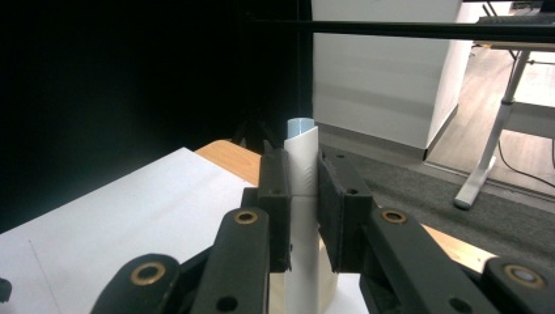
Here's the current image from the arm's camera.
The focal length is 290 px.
Along the viewing direction, how far away is pixel column 398, row 229?
Roughly 6.6 cm.
Along the viewing direction, how far away is pixel column 275, row 166?
Roughly 9.1 cm.
Along the viewing direction, how far away is pixel column 385, row 87?
Roughly 155.9 cm.
Along the viewing direction, how far away is pixel column 88, row 158?
Roughly 90.0 cm.
Along the viewing direction, how far away is pixel column 15, row 230?
Roughly 43.6 cm.
Along the viewing direction, how far away is pixel column 340, row 114?
Roughly 182.7 cm.
Where along the depth axis is pixel column 447, row 83, counting from the camera?
About 149.7 cm.
Now find how far pixel column 398, row 229 is from pixel column 385, row 87.
About 164.7 cm.
